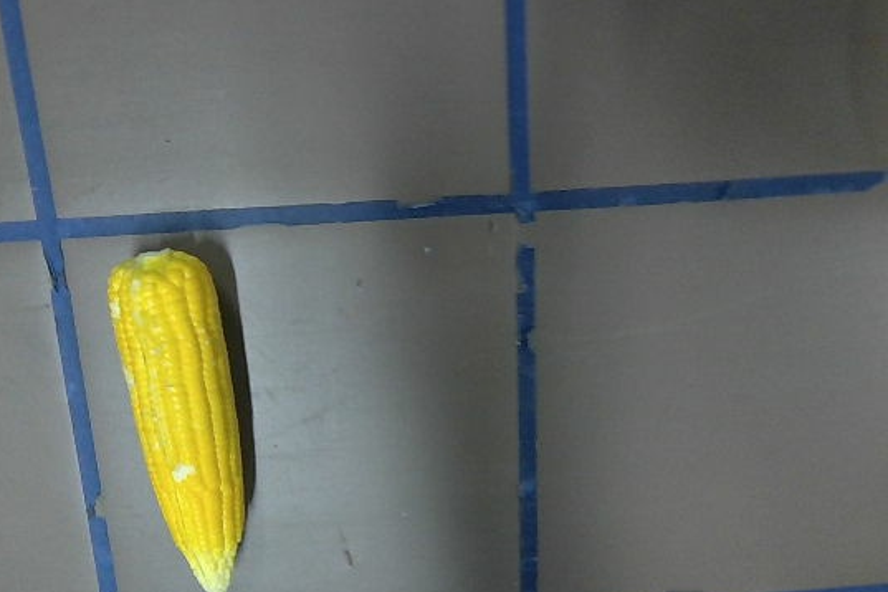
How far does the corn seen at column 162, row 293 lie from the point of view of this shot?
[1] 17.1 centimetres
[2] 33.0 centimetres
[2]

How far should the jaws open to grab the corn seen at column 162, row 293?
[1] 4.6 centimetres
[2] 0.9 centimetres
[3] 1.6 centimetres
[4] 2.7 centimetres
[1]

